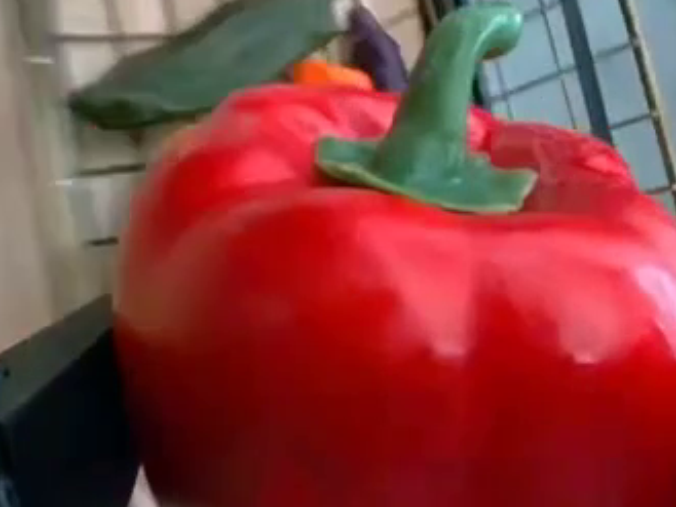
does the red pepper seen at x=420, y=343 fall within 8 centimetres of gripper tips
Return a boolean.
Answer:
true
